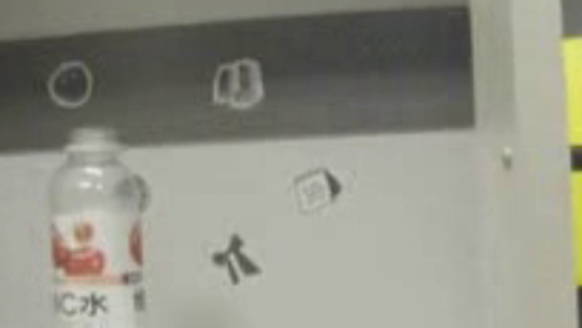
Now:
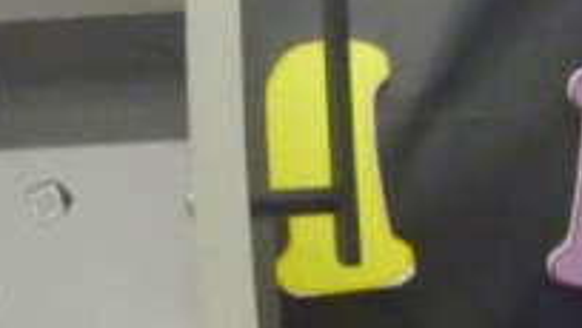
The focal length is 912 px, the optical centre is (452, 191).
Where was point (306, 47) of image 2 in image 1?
[568, 41]
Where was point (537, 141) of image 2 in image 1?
out of view
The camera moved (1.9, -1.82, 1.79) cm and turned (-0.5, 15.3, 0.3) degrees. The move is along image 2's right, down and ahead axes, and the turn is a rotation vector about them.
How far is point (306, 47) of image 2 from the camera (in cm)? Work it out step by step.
Same point in image 1: (568, 41)
Lens distortion: too large to triangulate
Depth by eye ~ 96.3 cm
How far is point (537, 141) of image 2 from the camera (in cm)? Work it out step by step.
Same point in image 1: out of view, so can't triangulate
Depth by eye ~ 105.5 cm
